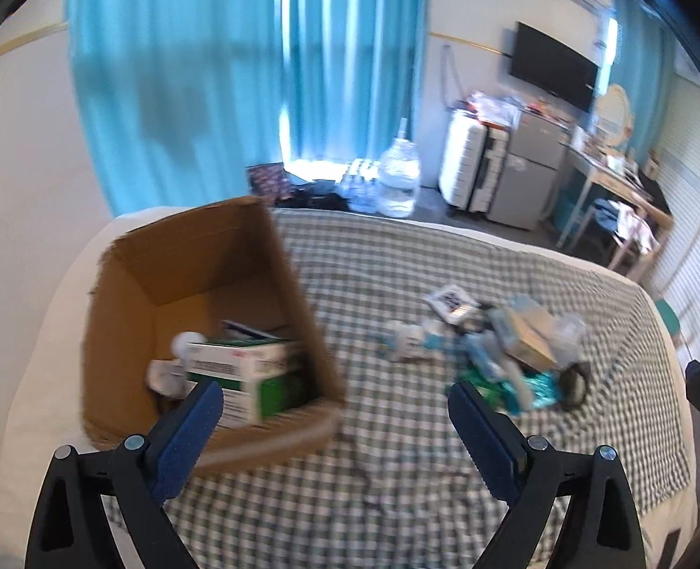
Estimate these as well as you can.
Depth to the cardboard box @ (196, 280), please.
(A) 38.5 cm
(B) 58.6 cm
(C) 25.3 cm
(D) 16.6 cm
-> A
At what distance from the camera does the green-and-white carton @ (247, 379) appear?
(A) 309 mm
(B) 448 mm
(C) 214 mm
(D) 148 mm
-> C
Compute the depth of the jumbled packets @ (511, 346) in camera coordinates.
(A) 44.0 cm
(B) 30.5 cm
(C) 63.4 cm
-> B
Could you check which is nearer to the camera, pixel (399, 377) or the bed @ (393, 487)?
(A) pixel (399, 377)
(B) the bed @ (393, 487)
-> B
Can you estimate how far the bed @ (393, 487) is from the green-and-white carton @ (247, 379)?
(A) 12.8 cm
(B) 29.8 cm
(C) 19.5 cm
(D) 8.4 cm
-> C
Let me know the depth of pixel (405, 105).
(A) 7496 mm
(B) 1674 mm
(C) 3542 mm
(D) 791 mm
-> B
